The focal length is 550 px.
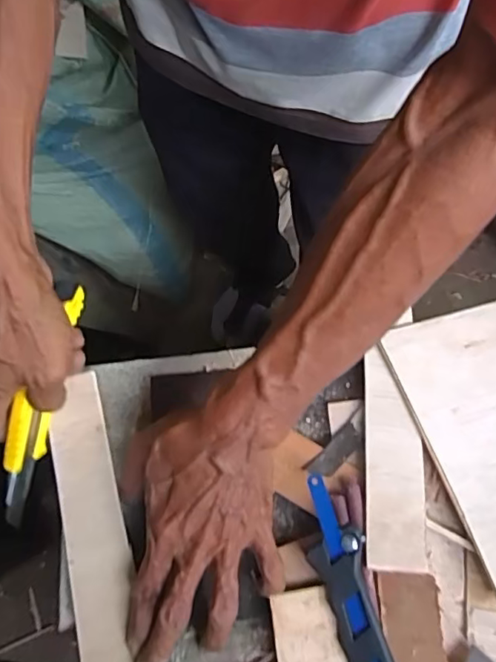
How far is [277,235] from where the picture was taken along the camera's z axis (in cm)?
103.2

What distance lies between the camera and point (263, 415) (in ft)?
1.06

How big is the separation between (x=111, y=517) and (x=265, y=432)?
14.2cm

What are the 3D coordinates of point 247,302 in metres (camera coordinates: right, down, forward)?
(0.001, -0.056, 1.046)

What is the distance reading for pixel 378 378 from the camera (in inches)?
16.92

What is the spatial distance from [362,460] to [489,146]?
10.06 inches

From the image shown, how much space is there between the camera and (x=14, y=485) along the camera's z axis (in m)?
0.39

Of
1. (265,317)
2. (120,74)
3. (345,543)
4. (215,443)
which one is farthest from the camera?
(265,317)

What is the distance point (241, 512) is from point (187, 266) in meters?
0.80

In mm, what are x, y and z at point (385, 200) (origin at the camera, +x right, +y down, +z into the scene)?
(67, -64, 258)

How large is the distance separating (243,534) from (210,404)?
93 mm

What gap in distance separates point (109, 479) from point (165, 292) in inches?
27.84

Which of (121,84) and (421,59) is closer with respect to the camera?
(421,59)

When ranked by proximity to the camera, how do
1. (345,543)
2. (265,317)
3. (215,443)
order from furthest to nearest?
(265,317) > (345,543) > (215,443)

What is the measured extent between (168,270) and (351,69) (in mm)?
724

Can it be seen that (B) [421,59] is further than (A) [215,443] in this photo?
Yes

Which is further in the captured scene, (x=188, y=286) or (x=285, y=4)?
(x=188, y=286)

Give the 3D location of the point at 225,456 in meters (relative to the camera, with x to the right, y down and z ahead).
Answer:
(-0.013, 0.075, 0.337)

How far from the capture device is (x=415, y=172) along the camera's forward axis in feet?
0.81

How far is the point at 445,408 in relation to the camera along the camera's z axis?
16.42 inches

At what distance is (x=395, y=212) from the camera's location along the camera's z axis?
255 millimetres

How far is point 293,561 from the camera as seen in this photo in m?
0.39

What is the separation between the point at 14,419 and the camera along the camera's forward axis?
0.39 meters
